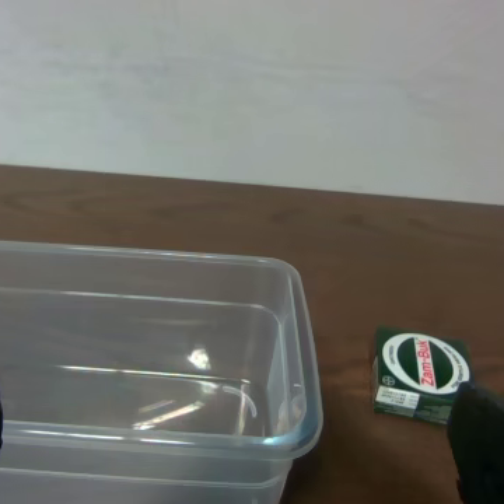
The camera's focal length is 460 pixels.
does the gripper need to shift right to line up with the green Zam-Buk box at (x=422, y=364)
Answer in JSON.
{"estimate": true}
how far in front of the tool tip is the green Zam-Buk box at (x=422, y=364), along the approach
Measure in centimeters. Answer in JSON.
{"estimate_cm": 17.2}
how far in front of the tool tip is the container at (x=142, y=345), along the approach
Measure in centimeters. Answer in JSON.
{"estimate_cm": 17.9}
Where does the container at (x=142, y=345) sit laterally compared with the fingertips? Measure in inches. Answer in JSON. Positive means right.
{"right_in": -2.2}
